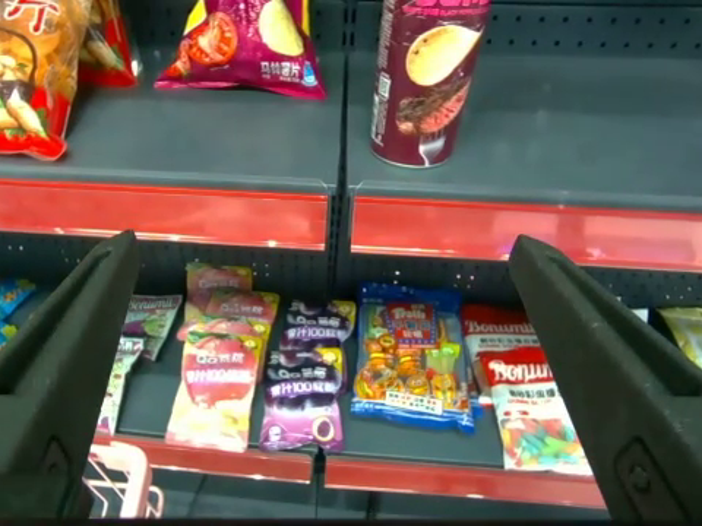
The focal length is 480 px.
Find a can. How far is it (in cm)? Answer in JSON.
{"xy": [430, 28], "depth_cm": 29.5}
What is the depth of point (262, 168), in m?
0.350
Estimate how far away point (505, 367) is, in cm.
66.1
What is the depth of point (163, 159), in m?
0.361
